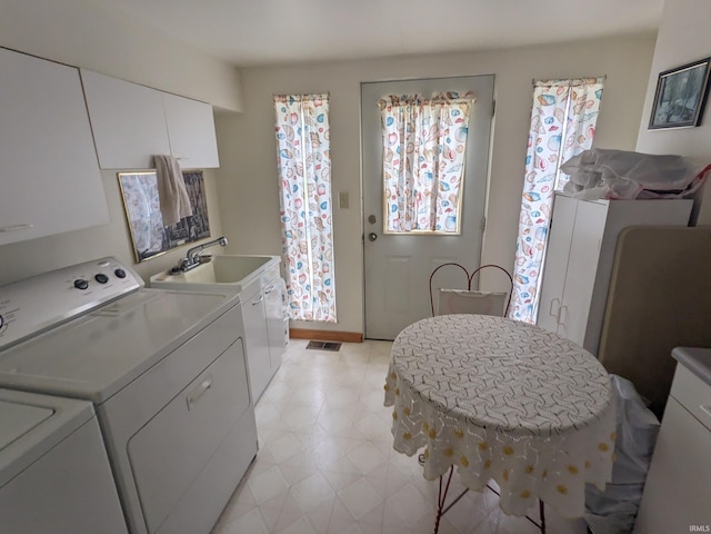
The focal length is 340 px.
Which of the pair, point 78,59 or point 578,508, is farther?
point 78,59

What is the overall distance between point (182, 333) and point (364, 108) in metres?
2.14

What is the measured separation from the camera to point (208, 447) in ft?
4.75

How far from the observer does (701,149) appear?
1468mm

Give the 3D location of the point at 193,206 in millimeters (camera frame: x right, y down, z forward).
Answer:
(-1241, -465, 2623)

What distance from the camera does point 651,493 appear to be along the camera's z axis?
1276 mm

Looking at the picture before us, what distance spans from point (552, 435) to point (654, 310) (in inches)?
38.1

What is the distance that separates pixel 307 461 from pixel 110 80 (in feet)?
6.88

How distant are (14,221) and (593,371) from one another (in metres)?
2.09

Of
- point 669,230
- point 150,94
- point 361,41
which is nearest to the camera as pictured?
point 669,230

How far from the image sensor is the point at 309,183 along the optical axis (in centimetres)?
282

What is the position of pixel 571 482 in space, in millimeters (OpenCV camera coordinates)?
(639, 635, 1010)

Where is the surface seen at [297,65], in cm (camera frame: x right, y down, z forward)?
(-44, -154, 261)

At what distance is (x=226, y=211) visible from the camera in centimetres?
304

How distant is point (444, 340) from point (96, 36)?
6.85ft

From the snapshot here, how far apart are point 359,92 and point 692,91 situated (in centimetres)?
191

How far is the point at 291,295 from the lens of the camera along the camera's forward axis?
10.2ft

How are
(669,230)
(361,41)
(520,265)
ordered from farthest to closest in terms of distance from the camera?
(520,265), (361,41), (669,230)

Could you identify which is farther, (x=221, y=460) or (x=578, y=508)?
(x=221, y=460)

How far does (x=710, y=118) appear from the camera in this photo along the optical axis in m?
1.43

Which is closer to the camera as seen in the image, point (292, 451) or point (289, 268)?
point (292, 451)

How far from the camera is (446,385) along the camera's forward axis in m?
1.19

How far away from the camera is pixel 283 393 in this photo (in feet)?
8.11
